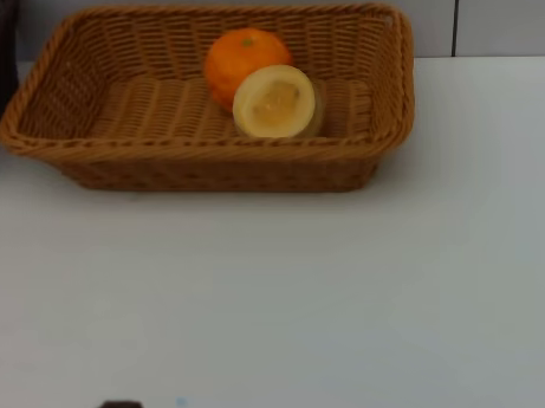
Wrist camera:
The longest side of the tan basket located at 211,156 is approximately 0.29 m.
